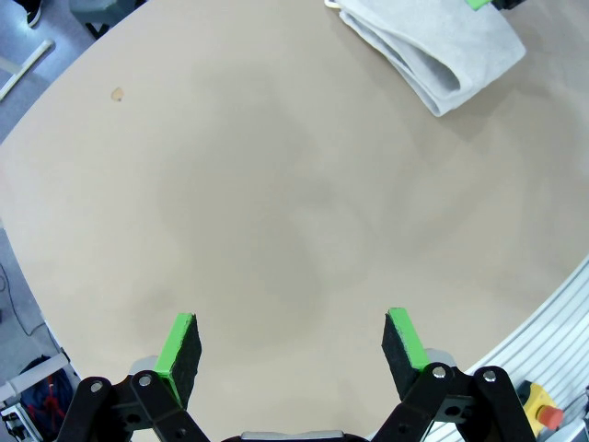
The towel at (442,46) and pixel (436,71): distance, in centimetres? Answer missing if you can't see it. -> Approximately 3.7 centimeters.
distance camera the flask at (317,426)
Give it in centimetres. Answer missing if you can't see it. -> missing
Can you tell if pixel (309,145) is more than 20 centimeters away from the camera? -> Yes.
